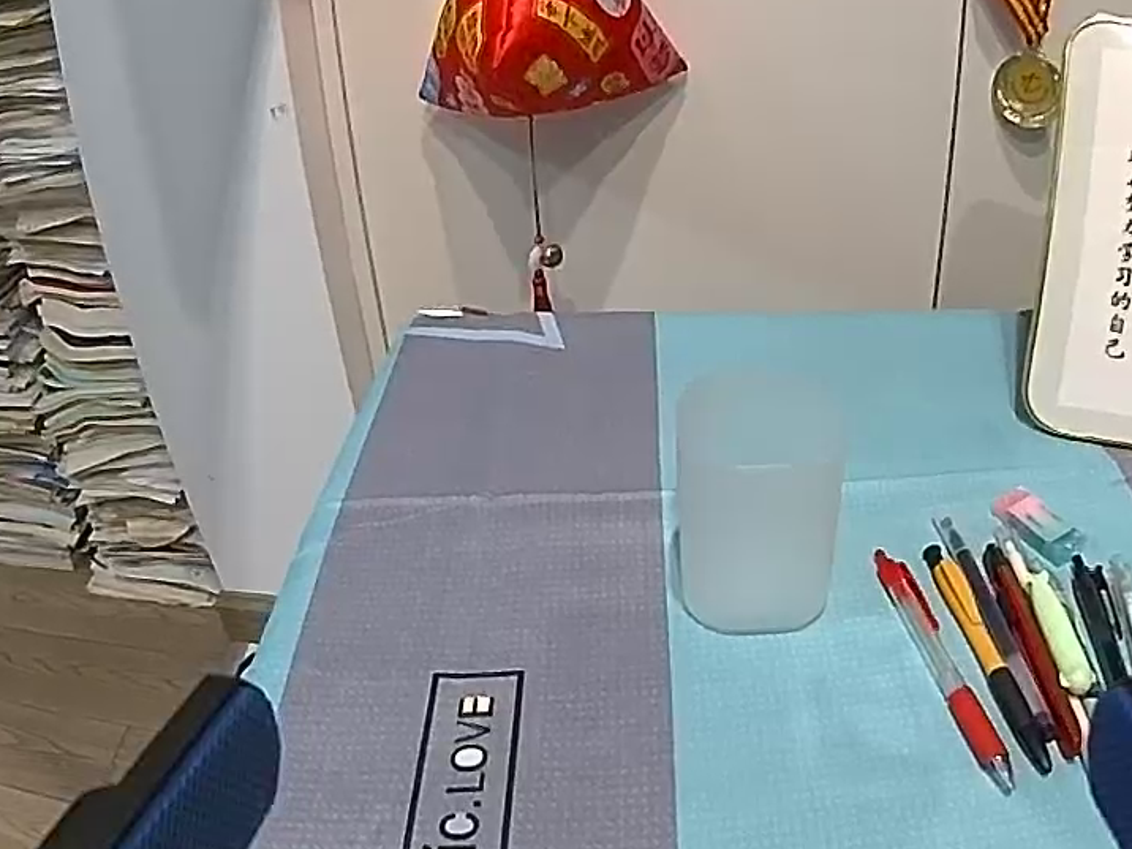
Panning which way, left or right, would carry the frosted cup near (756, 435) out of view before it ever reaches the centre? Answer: left
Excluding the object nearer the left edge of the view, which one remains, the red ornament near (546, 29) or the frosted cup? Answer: the frosted cup
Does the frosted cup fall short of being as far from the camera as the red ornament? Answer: yes
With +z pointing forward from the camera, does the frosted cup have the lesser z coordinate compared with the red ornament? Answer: yes
